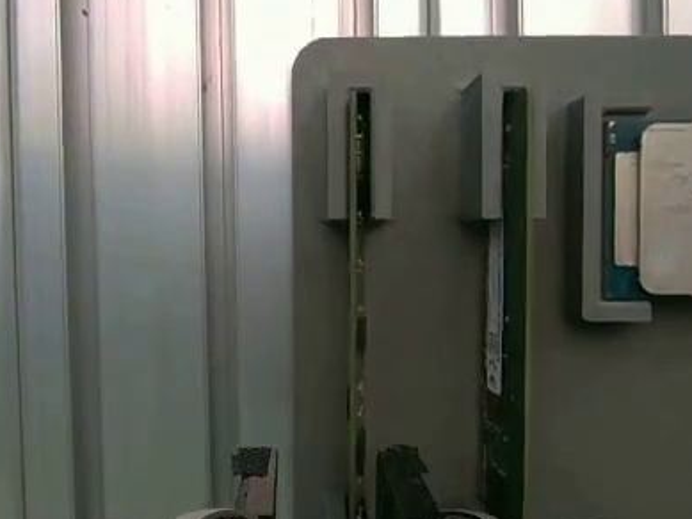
The ram at column 358, row 352 lies at roughly 17.7 cm from the camera.
Pixel column 118, row 214 lies at roughly 19.3 cm from the camera.
Pixel column 689, row 82 lies at roughly 19.2 cm from the camera.
Pixel column 280, row 374 lies at roughly 19.6 cm from the camera.
Pixel column 82, row 253 lies at roughly 19.4 cm from the camera.
Pixel column 2, row 111 lies at roughly 19.1 cm from the camera.
Looking through the camera, pixel column 627, row 496 is about 19.4 cm away.
